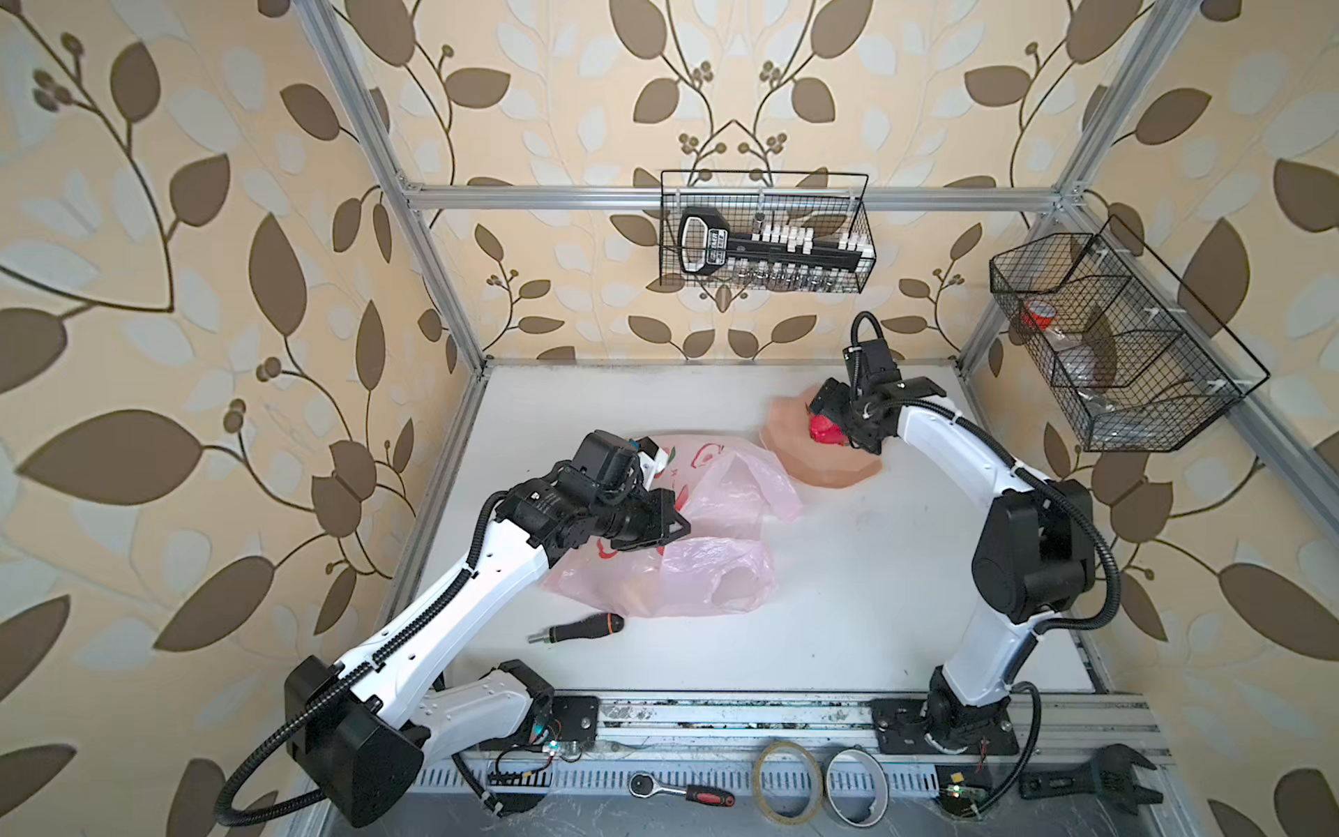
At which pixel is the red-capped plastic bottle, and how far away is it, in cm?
(1096, 390), 86.9 cm
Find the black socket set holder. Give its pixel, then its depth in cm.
(707, 244), 85.5 cm
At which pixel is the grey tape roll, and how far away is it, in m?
(881, 778), 0.717 m
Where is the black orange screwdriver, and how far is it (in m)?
(595, 626), 0.820 m
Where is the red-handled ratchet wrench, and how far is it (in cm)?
(641, 785), 69.4 cm
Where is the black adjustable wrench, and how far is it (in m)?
(1107, 775), 0.707 m
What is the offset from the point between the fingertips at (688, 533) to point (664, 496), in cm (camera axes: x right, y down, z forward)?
-3.1, -6.6, -8.2
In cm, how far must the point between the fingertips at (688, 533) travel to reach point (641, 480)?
13.7
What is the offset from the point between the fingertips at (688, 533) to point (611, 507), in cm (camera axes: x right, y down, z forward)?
-9.1, -5.9, -11.9
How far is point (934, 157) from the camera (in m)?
0.892
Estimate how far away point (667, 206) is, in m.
0.926
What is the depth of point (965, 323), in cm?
117.2
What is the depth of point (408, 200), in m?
0.935
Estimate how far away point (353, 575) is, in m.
0.839
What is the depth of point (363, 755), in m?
0.371
